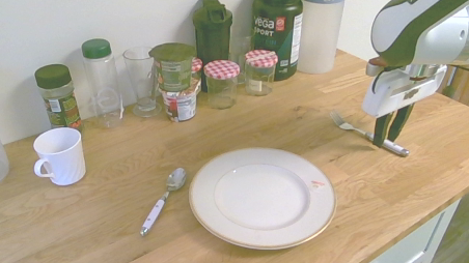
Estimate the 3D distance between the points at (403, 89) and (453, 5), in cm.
27.1
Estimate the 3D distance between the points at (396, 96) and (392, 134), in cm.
14.1
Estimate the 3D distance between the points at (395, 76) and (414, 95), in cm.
9.0
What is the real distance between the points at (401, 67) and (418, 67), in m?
0.03
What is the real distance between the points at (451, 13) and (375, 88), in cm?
21.7
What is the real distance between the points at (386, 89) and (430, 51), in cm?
13.0
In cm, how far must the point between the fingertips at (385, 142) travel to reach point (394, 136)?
2.6
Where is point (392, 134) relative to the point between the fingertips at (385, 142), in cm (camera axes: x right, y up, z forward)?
1.9, 1.8, 0.8
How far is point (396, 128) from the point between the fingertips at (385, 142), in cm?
3.6
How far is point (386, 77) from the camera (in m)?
0.72
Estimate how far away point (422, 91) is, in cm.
79.2
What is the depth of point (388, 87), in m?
0.71
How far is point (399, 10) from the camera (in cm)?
57.2
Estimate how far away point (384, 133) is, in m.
0.81
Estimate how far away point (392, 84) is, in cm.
71.4
